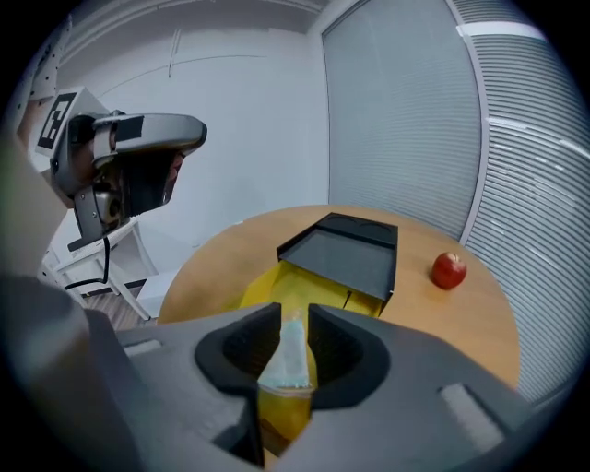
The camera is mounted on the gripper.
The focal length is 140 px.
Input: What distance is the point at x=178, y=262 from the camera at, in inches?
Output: About 51.0 inches
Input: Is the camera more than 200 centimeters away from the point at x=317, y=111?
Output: No
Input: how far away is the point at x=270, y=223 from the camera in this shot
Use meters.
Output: About 0.585 meters
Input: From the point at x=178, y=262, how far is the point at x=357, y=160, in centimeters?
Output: About 203.0 centimeters
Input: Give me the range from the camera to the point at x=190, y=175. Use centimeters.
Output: About 101.2 centimeters
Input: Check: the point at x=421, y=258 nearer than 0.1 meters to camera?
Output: No
